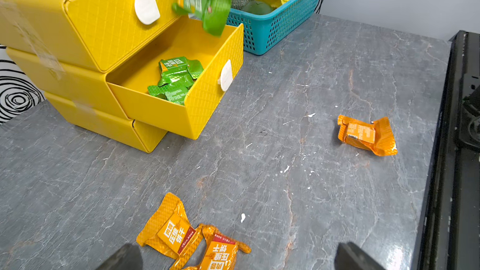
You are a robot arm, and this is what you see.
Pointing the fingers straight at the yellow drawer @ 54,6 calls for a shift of 17 centimeters to the left and 10 centimeters up.
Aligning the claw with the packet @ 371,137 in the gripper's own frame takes 22 centimeters to the right and 7 centimeters down.
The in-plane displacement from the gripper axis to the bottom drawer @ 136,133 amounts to 15 centimeters to the left and 6 centimeters down.
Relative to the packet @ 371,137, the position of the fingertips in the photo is lower.
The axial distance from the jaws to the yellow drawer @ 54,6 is 17 centimeters.
